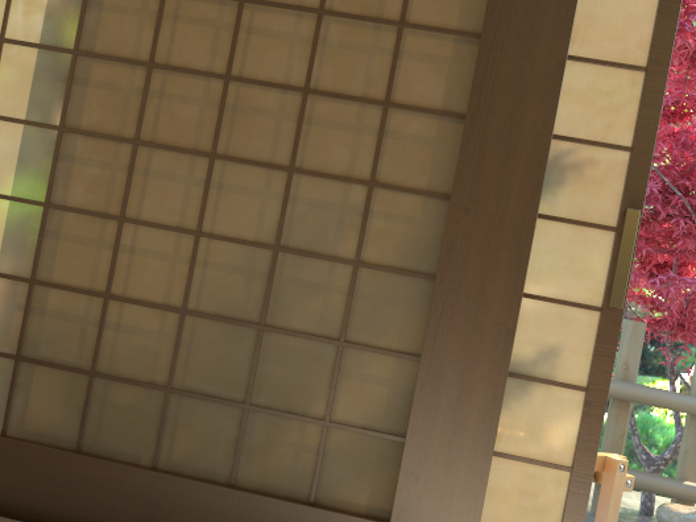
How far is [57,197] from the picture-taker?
3732 millimetres

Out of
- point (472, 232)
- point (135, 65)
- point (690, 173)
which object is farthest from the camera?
point (690, 173)

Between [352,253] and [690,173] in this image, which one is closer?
[352,253]

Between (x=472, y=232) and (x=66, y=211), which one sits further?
(x=66, y=211)

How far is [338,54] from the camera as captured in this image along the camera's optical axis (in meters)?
3.62

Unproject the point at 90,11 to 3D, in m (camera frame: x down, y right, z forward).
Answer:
(-0.80, -0.83, 3.72)

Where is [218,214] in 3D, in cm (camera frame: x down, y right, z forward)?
(-15, -41, 366)

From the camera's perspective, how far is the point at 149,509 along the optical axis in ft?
11.9

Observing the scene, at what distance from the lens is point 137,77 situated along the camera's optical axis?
3.70 meters

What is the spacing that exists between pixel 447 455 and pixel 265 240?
2.82 ft

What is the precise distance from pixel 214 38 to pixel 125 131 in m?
0.41

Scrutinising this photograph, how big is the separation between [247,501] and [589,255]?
4.25ft

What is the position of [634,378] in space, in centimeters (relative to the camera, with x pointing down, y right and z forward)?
(61, 149, 612)

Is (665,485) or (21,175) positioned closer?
(21,175)

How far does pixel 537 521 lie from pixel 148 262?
145 cm

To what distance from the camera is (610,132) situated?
3614 mm

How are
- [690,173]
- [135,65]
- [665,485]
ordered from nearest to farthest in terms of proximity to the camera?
1. [135,65]
2. [665,485]
3. [690,173]

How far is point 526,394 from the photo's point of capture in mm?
3636

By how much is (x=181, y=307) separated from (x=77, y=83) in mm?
797

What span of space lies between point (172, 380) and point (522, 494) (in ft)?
3.76

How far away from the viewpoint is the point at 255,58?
12.0 feet

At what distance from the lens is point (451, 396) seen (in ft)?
11.4

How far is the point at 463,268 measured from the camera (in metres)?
3.46
